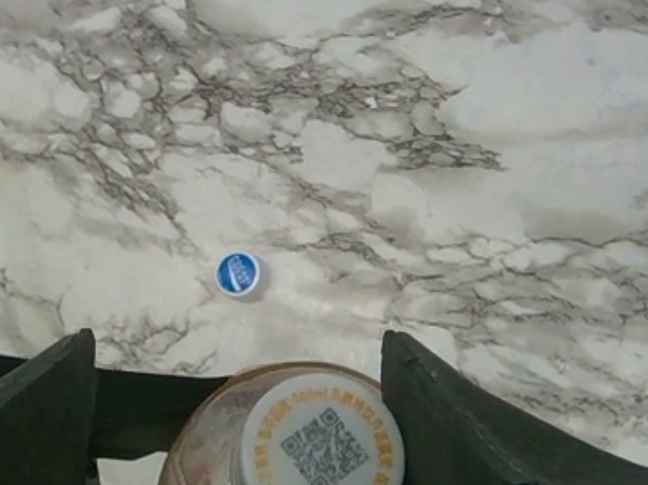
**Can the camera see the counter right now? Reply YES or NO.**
YES.

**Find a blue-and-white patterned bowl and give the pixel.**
I can't spot any blue-and-white patterned bowl.

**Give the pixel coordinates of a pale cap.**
(322, 458)

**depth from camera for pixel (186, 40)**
493 millimetres.

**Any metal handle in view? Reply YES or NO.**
NO.

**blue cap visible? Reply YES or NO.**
YES.

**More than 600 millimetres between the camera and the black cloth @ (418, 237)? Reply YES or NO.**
I don't see any black cloth in this image.

